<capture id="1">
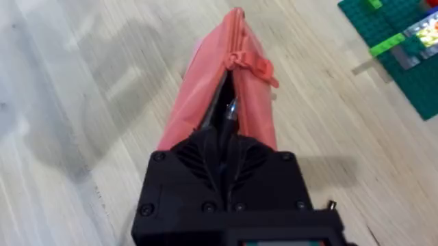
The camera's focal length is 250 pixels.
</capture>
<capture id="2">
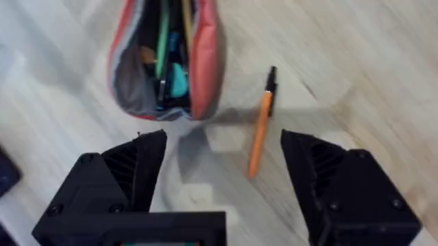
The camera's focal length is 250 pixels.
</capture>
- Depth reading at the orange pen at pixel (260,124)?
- 31.9 centimetres.
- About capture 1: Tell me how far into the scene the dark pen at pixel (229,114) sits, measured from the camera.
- 20.1 centimetres.
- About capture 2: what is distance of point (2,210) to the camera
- 35.6 centimetres.
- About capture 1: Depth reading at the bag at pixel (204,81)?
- 20.9 centimetres.
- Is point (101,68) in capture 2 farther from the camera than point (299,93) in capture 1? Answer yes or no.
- Yes.
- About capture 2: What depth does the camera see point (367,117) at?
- 31.7 centimetres.
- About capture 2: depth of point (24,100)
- 35.1 centimetres.
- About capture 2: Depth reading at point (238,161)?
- 33.0 centimetres.
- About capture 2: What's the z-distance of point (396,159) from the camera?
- 31.6 centimetres.
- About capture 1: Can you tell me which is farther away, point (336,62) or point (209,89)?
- Point (336,62).
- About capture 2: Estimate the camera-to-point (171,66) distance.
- 29.6 centimetres.
